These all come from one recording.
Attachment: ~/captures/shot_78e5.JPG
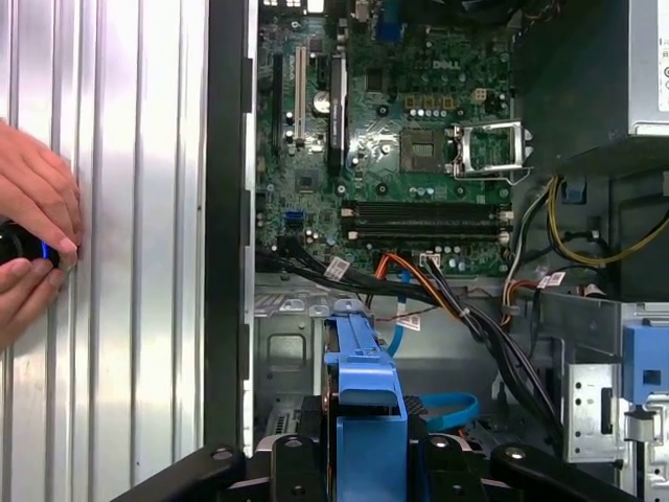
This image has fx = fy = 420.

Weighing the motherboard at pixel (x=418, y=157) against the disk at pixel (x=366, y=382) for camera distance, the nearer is the disk.
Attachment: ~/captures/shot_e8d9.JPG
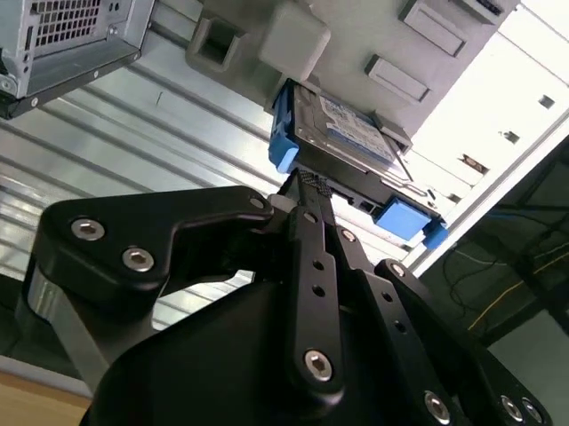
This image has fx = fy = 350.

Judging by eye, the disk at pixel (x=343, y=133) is twenty-three centimetres from the camera.
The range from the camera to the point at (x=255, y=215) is eleven centimetres.
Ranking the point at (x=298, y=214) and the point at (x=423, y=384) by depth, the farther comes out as the point at (x=298, y=214).
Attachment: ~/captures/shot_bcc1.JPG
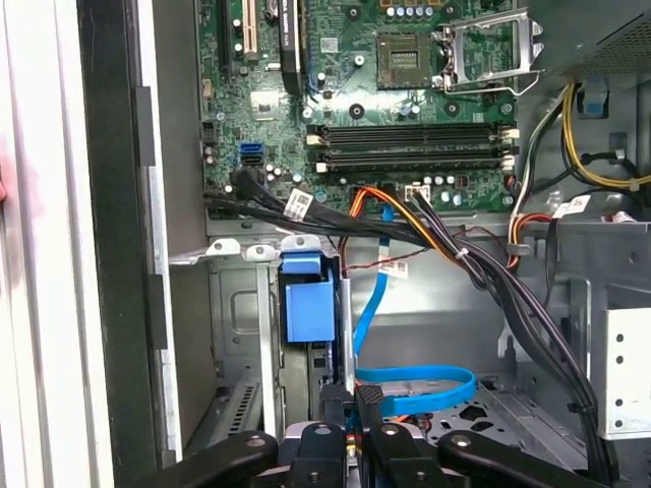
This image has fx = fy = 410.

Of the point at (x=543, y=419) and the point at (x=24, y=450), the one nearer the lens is the point at (x=543, y=419).
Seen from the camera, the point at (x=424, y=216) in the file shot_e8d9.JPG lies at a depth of twenty centimetres.
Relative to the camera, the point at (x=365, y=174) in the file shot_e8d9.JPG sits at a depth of nineteen centimetres.
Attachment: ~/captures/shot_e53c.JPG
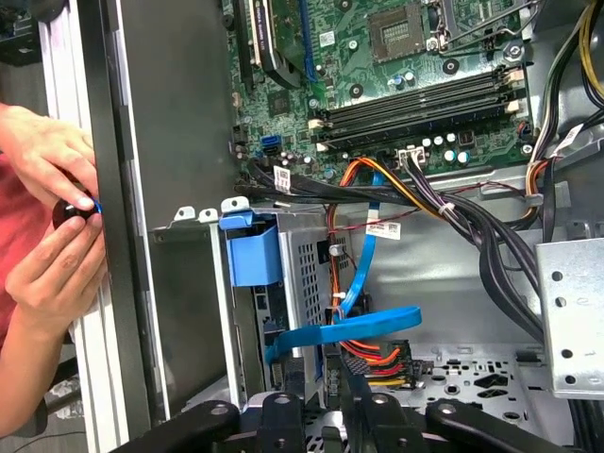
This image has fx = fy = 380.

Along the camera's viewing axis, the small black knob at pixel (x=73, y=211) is forty-one centimetres out.
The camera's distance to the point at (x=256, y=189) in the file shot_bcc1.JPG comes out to twenty-six centimetres.
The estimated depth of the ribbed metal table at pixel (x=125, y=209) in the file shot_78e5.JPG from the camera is forty centimetres.
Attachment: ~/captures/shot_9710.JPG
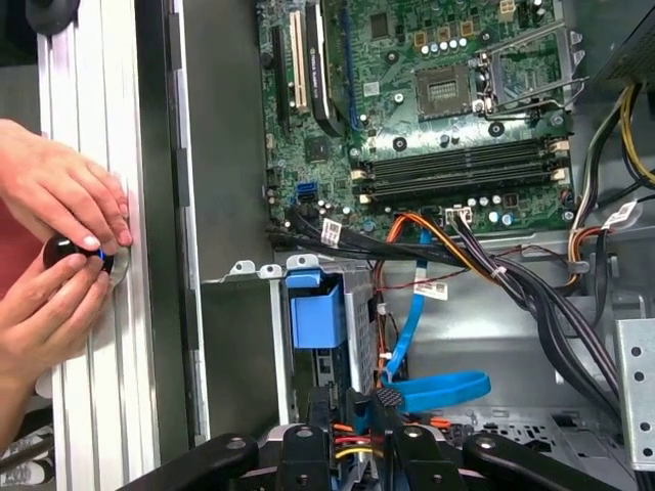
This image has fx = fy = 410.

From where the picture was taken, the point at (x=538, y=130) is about thirty-one centimetres away.
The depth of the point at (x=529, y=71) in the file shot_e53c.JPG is twenty-seven centimetres.
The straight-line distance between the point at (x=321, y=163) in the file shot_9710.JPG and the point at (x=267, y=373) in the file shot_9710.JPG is nineteen centimetres.
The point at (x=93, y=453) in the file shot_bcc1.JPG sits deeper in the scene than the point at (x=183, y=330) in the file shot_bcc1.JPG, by ten centimetres.
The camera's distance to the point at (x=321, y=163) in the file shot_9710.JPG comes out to thirty-six centimetres.
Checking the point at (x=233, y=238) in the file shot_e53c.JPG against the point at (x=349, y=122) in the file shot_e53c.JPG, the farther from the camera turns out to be the point at (x=349, y=122) in the file shot_e53c.JPG.
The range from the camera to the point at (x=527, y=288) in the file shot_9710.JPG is twenty-five centimetres.
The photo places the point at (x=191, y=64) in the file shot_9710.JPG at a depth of twenty-three centimetres.
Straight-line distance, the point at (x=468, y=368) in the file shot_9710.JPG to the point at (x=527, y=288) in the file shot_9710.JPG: eleven centimetres.
